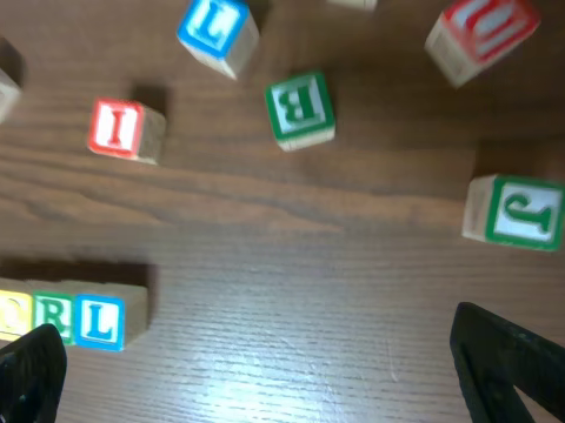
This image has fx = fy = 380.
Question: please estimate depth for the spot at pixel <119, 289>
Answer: 22.4 centimetres

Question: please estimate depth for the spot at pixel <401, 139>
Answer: 21.4 centimetres

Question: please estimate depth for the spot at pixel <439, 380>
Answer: 21.4 centimetres

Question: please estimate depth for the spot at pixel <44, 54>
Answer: 24.1 centimetres

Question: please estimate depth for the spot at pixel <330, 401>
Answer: 22.2 centimetres

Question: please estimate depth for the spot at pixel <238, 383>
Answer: 22.8 centimetres

